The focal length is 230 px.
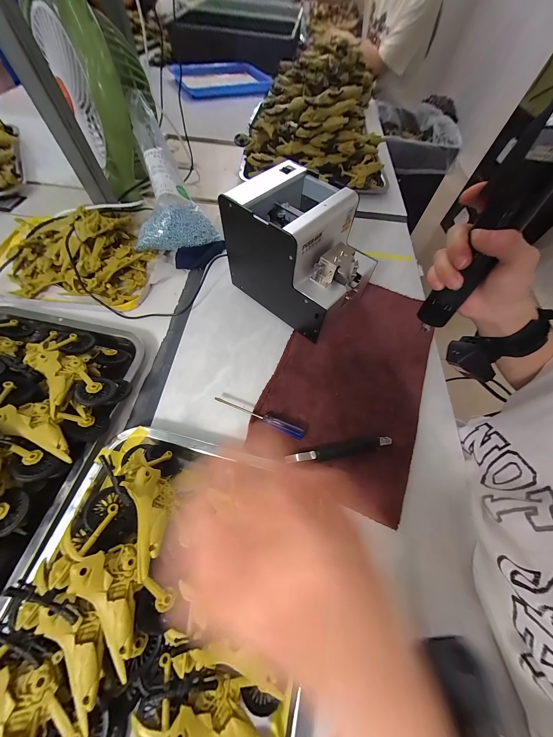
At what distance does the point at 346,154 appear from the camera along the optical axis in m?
0.524

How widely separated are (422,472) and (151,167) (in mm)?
604

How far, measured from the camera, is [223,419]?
30.3 cm

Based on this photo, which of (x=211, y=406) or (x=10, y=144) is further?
(x=10, y=144)

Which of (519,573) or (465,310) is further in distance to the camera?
(465,310)

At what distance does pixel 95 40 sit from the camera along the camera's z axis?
0.317 metres

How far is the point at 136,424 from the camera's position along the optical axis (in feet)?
0.968

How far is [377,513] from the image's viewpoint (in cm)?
25.7

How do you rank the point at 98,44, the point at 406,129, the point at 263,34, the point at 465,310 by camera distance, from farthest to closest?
the point at 406,129 → the point at 263,34 → the point at 98,44 → the point at 465,310

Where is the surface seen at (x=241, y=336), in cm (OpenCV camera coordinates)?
(-5.4, -5.0, 36.1)

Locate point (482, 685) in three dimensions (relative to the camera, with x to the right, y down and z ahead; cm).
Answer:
(11.3, 17.4, 12.8)

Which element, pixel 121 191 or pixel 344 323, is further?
pixel 121 191

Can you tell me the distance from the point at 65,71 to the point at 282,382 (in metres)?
0.586

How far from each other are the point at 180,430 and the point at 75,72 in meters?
0.560

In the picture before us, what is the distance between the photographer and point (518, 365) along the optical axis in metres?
0.297

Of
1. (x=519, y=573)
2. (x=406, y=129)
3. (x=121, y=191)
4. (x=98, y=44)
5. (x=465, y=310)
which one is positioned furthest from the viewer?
(x=406, y=129)

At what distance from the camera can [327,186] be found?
0.977 feet

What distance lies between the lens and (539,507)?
17.7cm

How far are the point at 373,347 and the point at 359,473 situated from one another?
0.182 m

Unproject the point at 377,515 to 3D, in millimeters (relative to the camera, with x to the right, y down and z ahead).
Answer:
(112, 163, 257)

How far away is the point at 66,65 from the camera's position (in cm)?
35.3

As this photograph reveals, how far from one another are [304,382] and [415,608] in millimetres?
252

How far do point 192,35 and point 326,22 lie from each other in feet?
2.013
